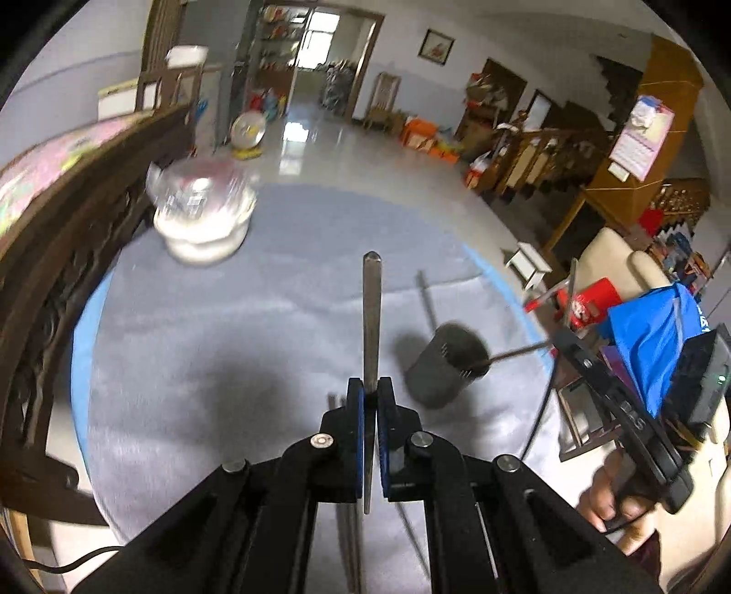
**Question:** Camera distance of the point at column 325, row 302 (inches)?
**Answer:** 16 in

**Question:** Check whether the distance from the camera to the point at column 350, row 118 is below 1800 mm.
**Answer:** no

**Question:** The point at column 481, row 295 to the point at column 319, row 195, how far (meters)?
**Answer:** 0.43 m

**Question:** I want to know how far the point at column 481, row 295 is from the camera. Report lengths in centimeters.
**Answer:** 53 cm

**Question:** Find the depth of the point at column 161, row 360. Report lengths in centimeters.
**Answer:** 28 cm

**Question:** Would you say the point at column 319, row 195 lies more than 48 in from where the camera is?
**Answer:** no

